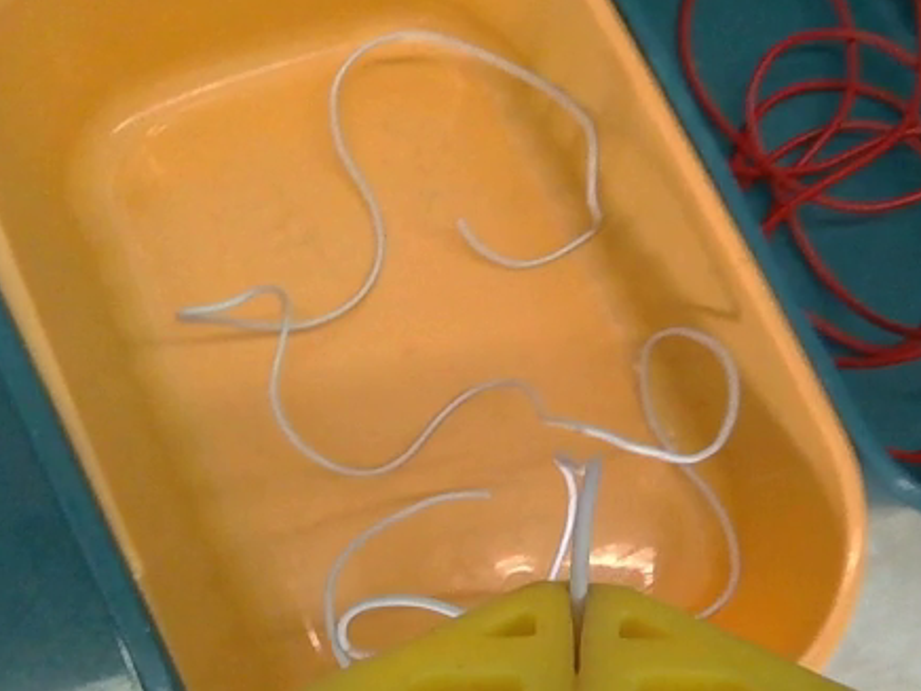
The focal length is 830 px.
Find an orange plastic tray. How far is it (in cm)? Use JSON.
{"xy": [136, 64], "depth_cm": 23.8}
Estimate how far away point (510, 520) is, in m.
0.247
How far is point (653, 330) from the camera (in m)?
0.262
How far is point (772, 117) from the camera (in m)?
0.311
